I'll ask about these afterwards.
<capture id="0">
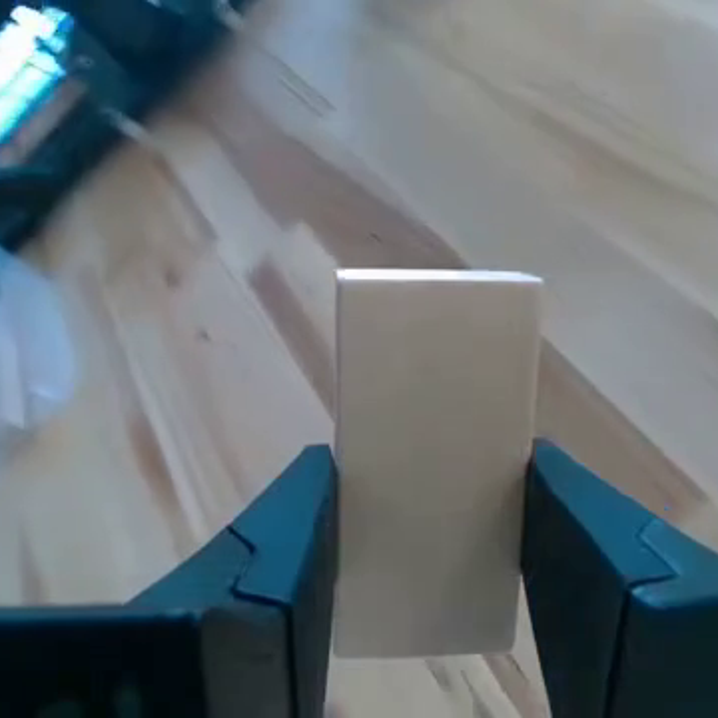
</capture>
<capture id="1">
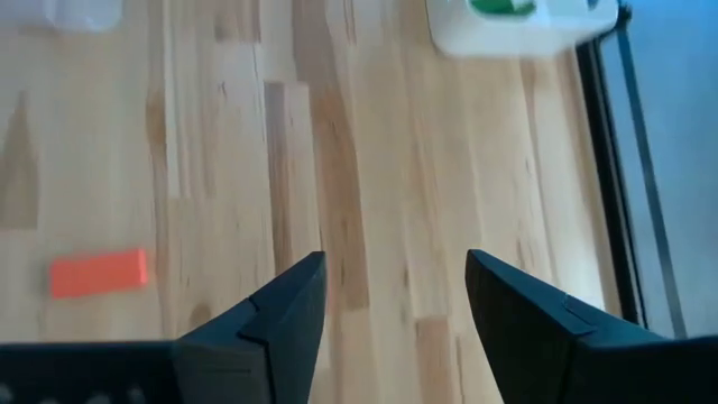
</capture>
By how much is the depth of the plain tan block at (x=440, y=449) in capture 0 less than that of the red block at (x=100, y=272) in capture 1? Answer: 19.0 centimetres.
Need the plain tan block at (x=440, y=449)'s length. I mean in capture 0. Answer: 5.8 centimetres.
